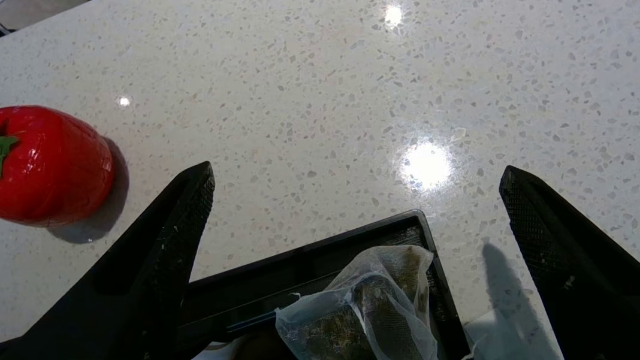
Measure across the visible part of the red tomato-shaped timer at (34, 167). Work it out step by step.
True size ≈ 6.8 cm
Edges: (20, 222), (51, 109)
Size in pixels = √((51 − 20)² + (222 − 109)²) = 117 px
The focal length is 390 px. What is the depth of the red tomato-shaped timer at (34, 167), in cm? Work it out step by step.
Depth = focal length × true size / size in pixels = 390 × 6.8 / 117 = 22.7 cm
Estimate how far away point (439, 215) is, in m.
0.208
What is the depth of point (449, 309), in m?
0.187
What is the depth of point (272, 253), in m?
0.230
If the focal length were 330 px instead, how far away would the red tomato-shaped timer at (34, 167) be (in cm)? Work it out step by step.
Depth = focal length × true size / size in pixels = 330 × 6.8 / 117 = 19.2 cm
